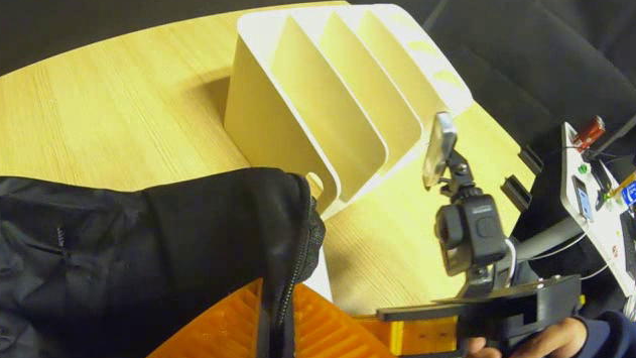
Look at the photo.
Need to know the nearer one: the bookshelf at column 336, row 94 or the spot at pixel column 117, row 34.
the bookshelf at column 336, row 94

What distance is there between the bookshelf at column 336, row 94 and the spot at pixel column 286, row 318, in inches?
13.1in

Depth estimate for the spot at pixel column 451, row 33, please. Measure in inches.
43.0in

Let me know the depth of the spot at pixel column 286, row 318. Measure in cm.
10.7cm

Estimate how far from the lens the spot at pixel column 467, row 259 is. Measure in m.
0.206m

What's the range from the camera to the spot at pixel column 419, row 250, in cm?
49.2cm

